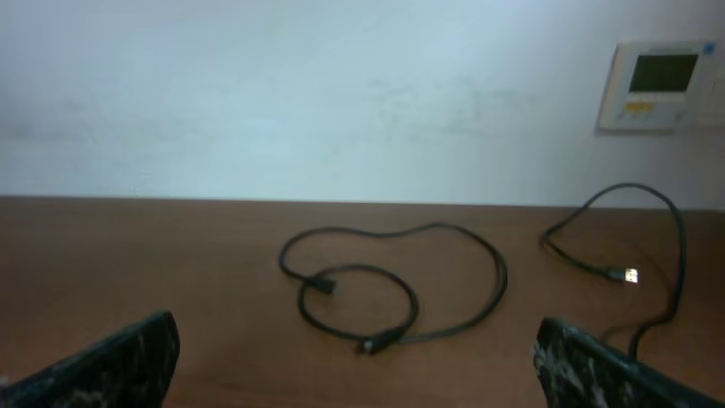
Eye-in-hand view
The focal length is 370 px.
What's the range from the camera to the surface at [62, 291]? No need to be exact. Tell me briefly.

Estimated at 45cm.

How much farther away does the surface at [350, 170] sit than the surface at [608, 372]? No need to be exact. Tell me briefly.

by 57cm

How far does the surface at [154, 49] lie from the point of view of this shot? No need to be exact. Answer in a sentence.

The camera is 57cm from the surface at [154, 49].

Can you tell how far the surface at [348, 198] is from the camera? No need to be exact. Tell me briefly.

Looks like 66cm.

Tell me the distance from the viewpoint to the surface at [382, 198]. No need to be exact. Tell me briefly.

Approximately 66cm.

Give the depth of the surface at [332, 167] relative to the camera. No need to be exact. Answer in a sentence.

I'd estimate 64cm.

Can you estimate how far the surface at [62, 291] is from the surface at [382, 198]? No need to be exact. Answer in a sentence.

The distance is about 47cm.

